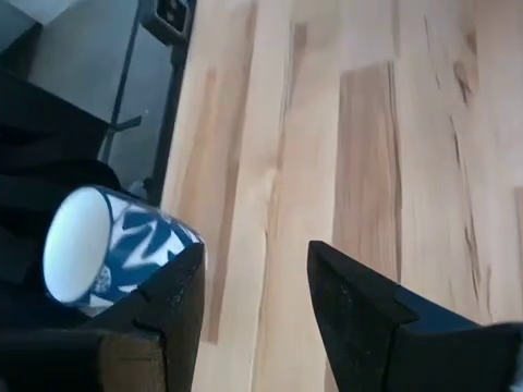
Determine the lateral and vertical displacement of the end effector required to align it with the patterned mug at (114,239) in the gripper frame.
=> In the end effector's frame, pointing the fingers straight at the patterned mug at (114,239) calls for a shift of 8.0 centimetres to the left and 4.7 centimetres down.
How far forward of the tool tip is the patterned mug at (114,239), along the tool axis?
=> Something like 10.2 centimetres.
